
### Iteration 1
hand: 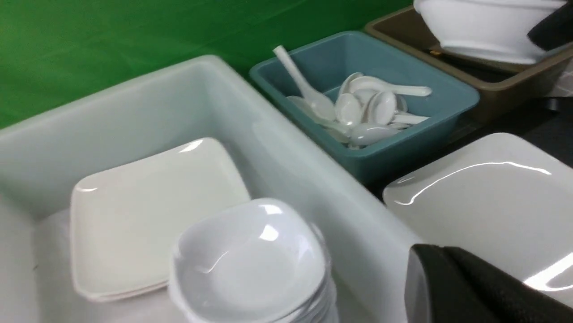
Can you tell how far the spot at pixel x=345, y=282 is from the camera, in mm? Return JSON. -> {"answer_mm": 461}
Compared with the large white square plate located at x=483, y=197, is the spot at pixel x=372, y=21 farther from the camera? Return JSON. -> {"answer": true}
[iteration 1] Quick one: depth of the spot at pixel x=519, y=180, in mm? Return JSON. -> {"answer_mm": 532}

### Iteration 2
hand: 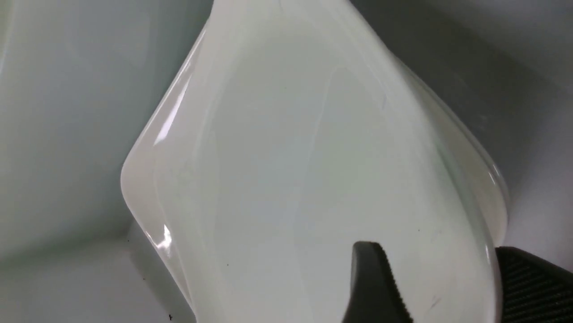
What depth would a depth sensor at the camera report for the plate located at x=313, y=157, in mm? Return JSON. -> {"answer_mm": 265}
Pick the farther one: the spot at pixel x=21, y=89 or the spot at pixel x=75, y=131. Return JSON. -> {"answer": "spot at pixel x=75, y=131"}
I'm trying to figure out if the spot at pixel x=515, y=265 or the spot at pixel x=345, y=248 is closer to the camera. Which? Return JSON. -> {"answer": "spot at pixel x=515, y=265"}
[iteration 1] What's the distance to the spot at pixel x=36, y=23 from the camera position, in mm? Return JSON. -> {"answer_mm": 522}
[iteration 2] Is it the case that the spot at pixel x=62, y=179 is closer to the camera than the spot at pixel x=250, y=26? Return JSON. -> {"answer": false}
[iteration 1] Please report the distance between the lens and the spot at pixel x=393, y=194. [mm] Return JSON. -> {"answer_mm": 545}
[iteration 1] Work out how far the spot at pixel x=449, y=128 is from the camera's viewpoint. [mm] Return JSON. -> {"answer_mm": 564}
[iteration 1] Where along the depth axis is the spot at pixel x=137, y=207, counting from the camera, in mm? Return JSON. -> {"answer_mm": 590}
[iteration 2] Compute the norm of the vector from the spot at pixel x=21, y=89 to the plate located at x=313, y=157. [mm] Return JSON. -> {"answer_mm": 190}
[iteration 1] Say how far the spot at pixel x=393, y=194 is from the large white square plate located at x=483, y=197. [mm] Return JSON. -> {"answer_mm": 110}
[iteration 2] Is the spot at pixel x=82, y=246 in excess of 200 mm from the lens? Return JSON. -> {"answer": true}
